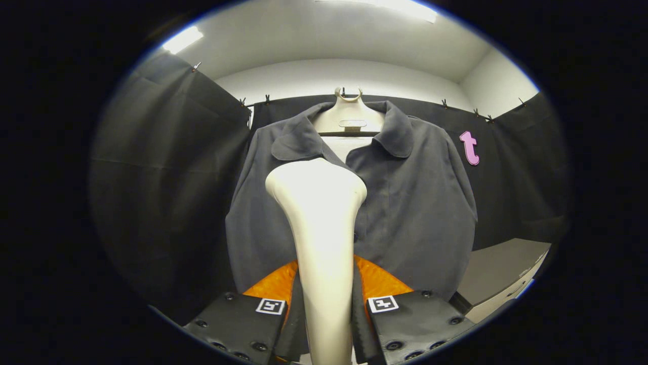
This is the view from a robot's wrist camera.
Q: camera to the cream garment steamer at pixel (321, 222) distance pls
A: 11.6 centimetres, roughly.
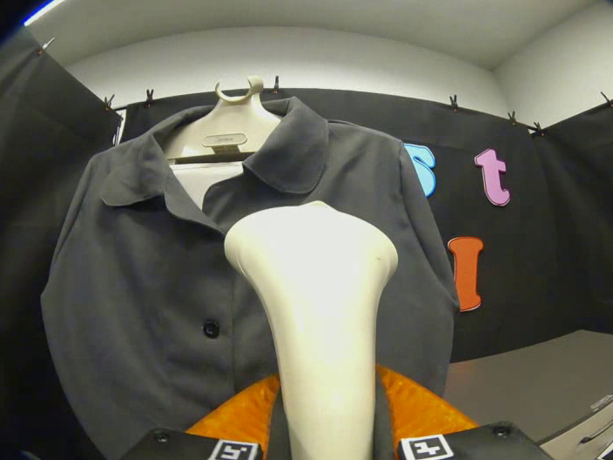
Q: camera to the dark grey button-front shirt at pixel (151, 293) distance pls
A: 23.4 centimetres, roughly.
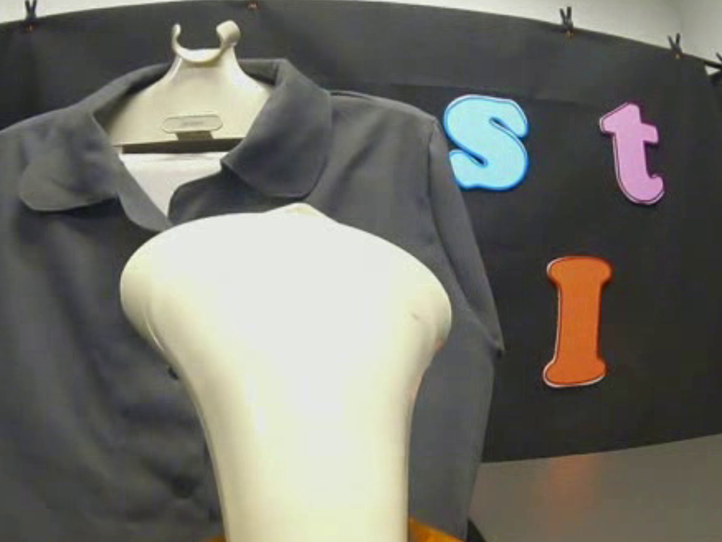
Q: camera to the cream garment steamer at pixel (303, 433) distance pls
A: 10.9 centimetres, roughly.
